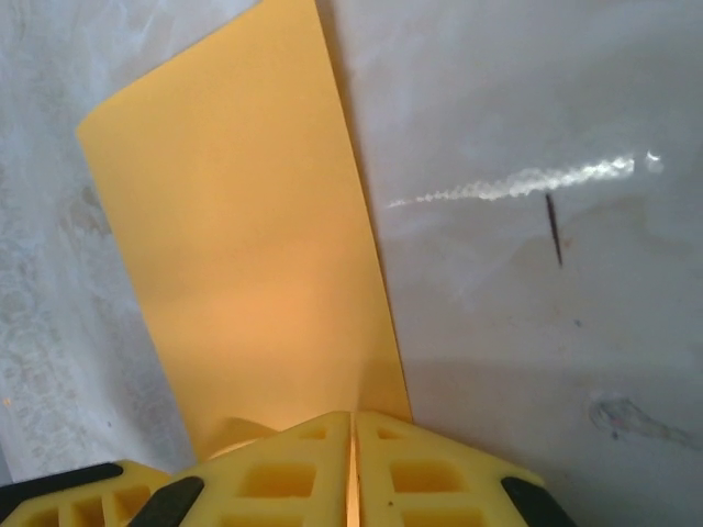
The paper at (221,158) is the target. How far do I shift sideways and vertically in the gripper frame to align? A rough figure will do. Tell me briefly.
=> Shift 3 cm to the left and 5 cm up.
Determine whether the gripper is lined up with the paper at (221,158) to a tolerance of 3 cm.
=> nope
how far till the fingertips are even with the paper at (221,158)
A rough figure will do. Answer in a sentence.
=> The fingertips would draw even with the paper at (221,158) after a forward move of 4 cm.
